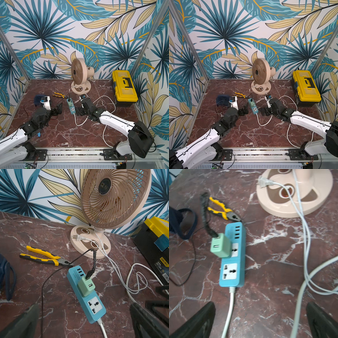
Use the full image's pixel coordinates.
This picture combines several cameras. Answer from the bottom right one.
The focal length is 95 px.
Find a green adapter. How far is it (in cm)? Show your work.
Pixel: (220, 247)
Edge pixels: (220, 233), (220, 257)
Span in the image = 257 - 233 = 24 px
Real span ≈ 5.0 cm
Depth = focal length × real span / span in the image = 95 × 5.0 / 24 = 19.8 cm
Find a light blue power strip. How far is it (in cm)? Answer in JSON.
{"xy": [240, 256], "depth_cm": 23.1}
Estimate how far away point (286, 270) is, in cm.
22.4
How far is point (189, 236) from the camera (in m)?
0.324
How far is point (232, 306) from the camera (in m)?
0.216
